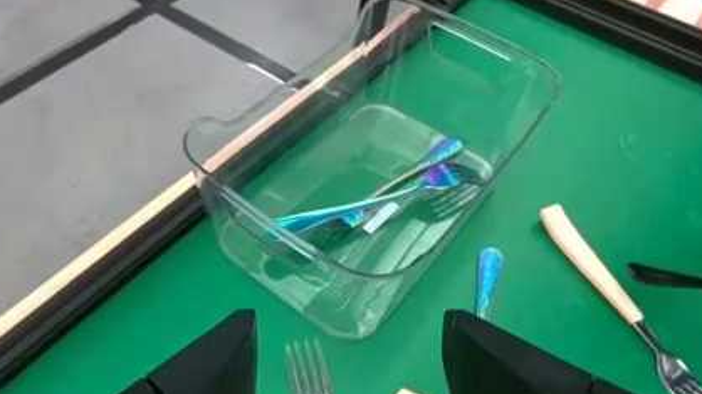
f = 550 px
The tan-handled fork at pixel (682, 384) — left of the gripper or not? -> no
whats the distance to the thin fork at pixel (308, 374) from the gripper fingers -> 26.5 centimetres
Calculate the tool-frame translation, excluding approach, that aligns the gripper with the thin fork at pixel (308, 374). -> left 0.6 centimetres, down 15.4 centimetres
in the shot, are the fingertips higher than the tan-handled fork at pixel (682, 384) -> yes
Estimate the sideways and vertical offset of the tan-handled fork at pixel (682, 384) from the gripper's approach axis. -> right 25.5 centimetres, down 16.7 centimetres
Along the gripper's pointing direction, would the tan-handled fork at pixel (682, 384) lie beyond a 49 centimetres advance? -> no
